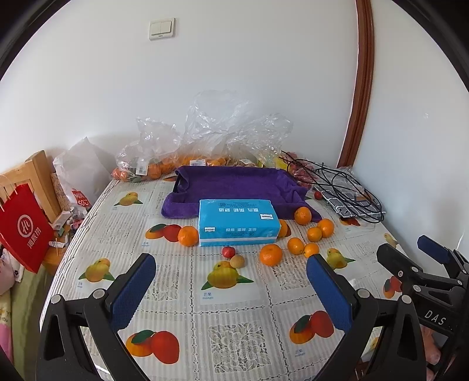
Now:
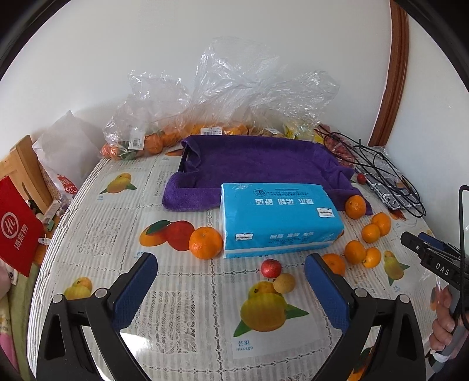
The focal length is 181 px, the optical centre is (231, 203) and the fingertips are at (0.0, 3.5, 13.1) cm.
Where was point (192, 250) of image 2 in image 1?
[179, 240]
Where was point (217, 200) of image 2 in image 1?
[197, 211]
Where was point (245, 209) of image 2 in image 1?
[211, 214]
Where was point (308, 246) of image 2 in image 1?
[256, 240]
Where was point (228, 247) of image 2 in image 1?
[201, 237]
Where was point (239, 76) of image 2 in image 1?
[214, 125]
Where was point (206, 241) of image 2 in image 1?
[188, 234]
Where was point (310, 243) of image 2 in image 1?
[257, 237]
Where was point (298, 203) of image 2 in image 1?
[247, 211]
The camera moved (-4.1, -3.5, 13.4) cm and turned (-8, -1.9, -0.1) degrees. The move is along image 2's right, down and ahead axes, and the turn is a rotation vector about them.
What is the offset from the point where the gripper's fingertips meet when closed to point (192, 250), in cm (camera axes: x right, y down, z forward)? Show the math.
Same point in image 1: (179, 240)
Lens distortion: small
Corrected for the turn = (179, 240) rotated by (8, 1.9, 0.1) degrees = (186, 214)
Shift in y = 214 − 250 = -36 px
Pixels from centre = 214 − 203 = 11 px
Depth = (focal length × move down − pixels from centre × move ahead) / shift = (181 × (-3.5) − 11 × 13.4) / (-36) = (-633.5 − 147.4) / (-36) = -780.9 / (-36) = 21.7 cm
Right of the camera ≈ -4.9 cm
Down from the camera ≈ 5.9 cm
From the fingertips = (right, down, depth) − fingertips = (-4.9, 5.9, 21.7) − (0.0, 3.5, 13.1) = (-4.9, 2.4, 8.6) cm
Between the fingers? no
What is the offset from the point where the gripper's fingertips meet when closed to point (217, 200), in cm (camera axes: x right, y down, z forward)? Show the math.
Same point in image 1: (197, 211)
Lens distortion: small
Corrected for the turn = (197, 211) rotated by (8, 1.9, 0.1) degrees = (203, 186)
Shift in x = 203 − 217 = -14 px
Pixels from centre = 203 − 231 = -28 px
Depth = (focal length × move right − pixels from centre × move ahead) / shift = (181 × (-4.1) − (-28) × 13.4) / (-14) = (-742.1 − (-375.2)) / (-14) = -366.9 / (-14) = 26.2 cm
Right of the camera ≈ -2.2 cm
Down from the camera ≈ -0.4 cm
From the fingertips = (right, down, depth) − fingertips = (-2.2, -0.4, 26.2) − (0.0, 3.5, 13.1) = (-2.2, -3.9, 13.1) cm
Between the fingers? no
